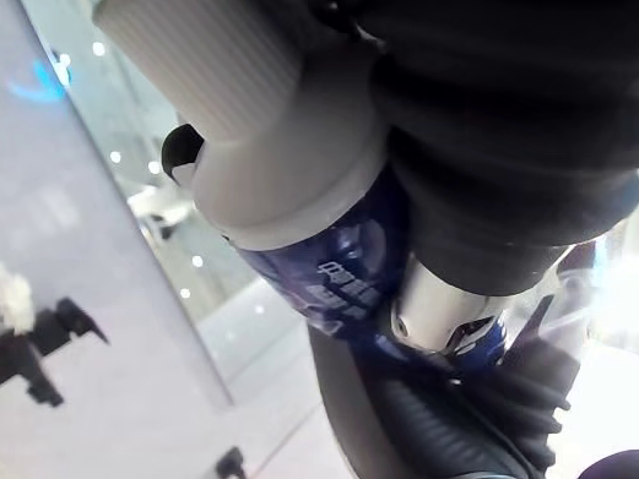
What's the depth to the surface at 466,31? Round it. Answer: The surface at 466,31 lies at roughly 5 centimeters from the camera.
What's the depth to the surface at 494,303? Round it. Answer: The surface at 494,303 lies at roughly 9 centimeters from the camera.
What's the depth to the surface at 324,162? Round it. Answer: The surface at 324,162 lies at roughly 7 centimeters from the camera.
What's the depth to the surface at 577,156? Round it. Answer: The surface at 577,156 lies at roughly 6 centimeters from the camera.
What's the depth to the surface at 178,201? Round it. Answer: The surface at 178,201 lies at roughly 65 centimeters from the camera.
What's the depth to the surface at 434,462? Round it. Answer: The surface at 434,462 lies at roughly 14 centimeters from the camera.
